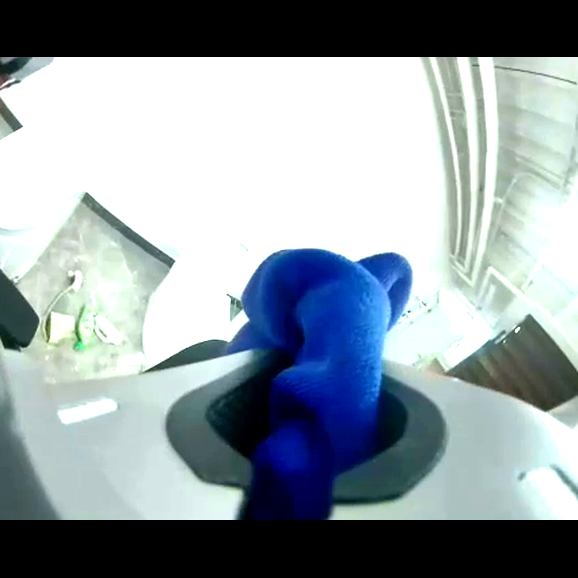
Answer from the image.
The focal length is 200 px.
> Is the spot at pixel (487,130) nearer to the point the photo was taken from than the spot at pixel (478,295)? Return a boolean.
true
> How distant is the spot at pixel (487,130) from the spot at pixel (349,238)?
approx. 1.41 m
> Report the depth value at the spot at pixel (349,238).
approx. 1.79 m
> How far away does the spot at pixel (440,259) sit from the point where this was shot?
approx. 2.45 m
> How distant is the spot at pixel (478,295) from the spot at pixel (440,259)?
approx. 0.96 m
